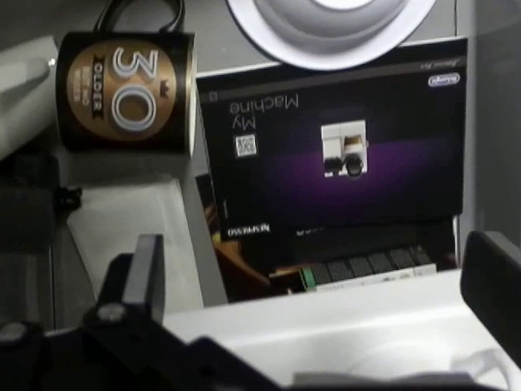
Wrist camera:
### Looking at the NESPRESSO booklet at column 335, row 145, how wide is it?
Around 136 mm

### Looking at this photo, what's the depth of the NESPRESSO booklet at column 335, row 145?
Around 454 mm

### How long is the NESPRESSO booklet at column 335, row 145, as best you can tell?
Around 208 mm

